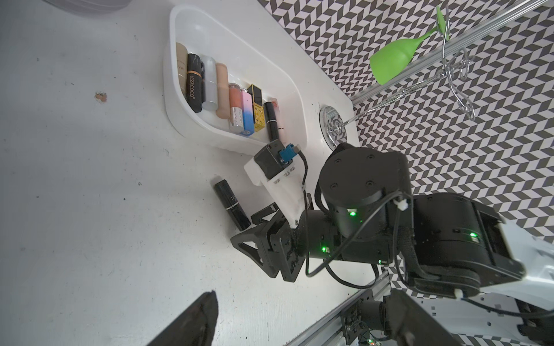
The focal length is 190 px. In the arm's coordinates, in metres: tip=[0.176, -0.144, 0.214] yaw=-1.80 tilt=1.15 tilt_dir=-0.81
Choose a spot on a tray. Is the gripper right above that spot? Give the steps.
Tray: pixel (240, 54)
Spot straight below the gripper: (152, 284)
Offset right in the picture ≈ 0.031 m
Offset up in the picture ≈ 0.336 m
Picture right, in the arm's axes = (cos(yaw), sin(yaw)) = (cos(-1.80), sin(-1.80)) = (-0.227, -0.974)
Picture up, in the arm's axes = (-sin(yaw), cos(yaw)) = (0.974, -0.227)
Move = offset right · picture right + offset up · picture up = 0.031 · (-0.227, -0.974) + 0.336 · (0.974, -0.227) = (0.320, -0.106) m
New position = tip + move = (0.176, -0.144) + (0.320, -0.106) = (0.496, -0.250) m
Length of the move = √(0.320² + (-0.106)²) = 0.337 m
Lined up (within 0.02 m)? 0.337 ≥ 0.02, so no
